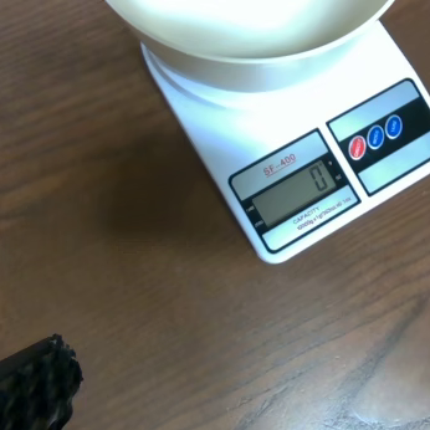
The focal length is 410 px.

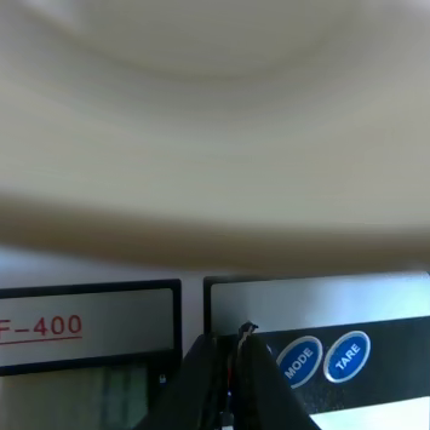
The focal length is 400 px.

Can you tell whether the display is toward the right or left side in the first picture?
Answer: Right.
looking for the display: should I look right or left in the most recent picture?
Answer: Left.
